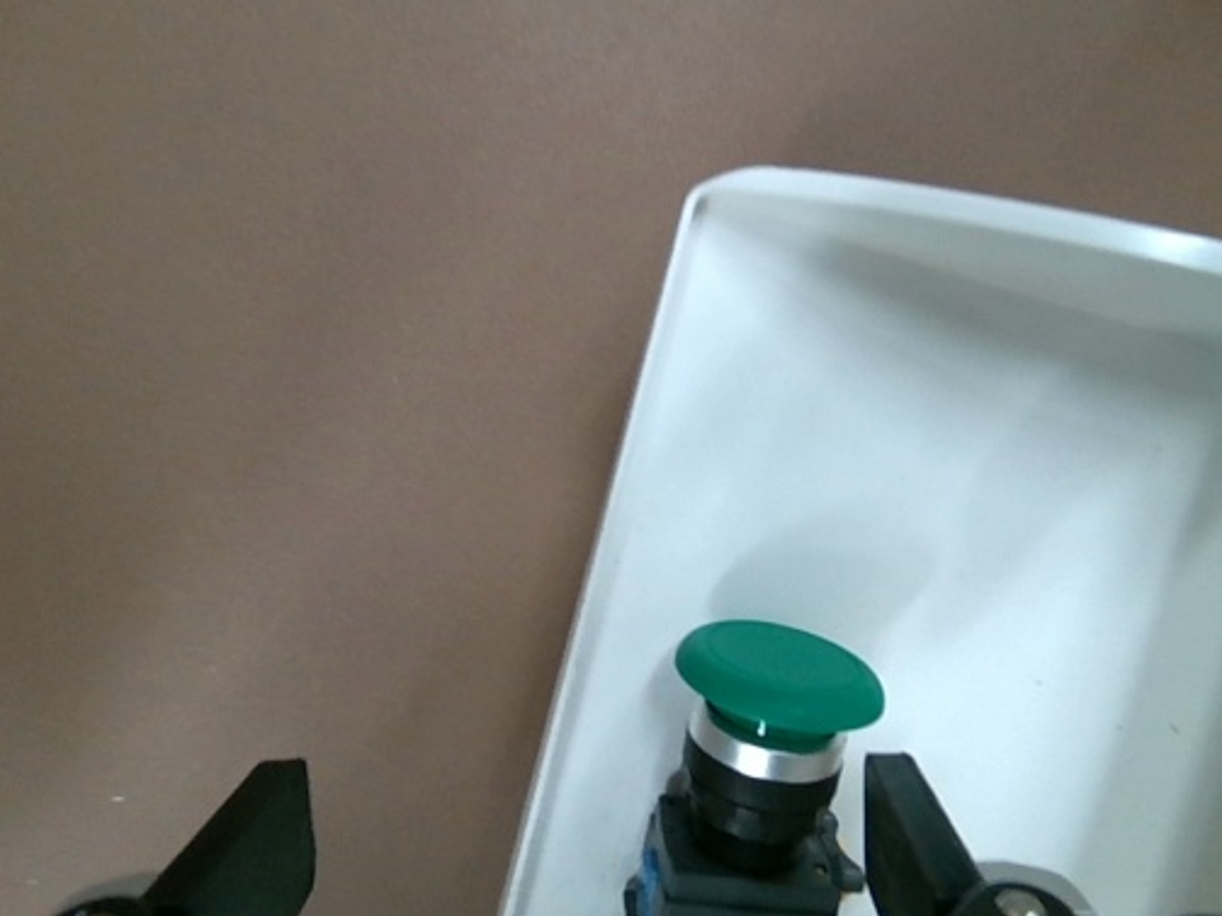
Operator: how long is the thing, the green-capped button located at (785, 688)
Measure in cm.
Robot: 3.7
Operator: How far is the green-capped button located at (785, 688) from me, looking through this camera? Measure in cm.
Robot: 16.3
